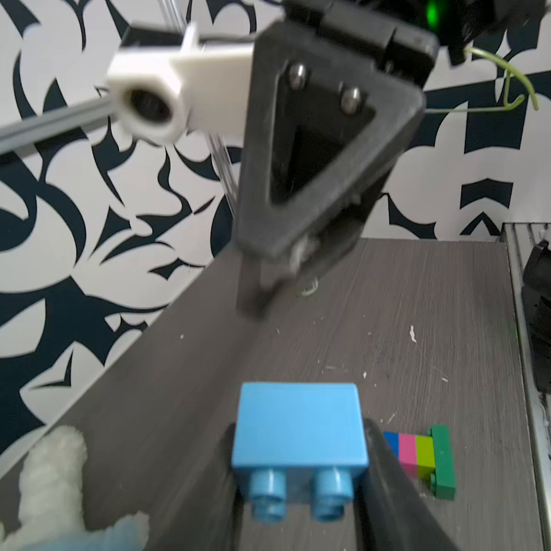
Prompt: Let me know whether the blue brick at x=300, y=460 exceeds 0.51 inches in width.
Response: Yes.

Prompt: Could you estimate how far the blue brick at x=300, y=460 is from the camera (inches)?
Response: 2.7 inches.

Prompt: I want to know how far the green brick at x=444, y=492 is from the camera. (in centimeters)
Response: 33.2 centimeters.

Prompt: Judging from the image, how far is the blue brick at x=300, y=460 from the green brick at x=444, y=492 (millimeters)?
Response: 361 millimeters.

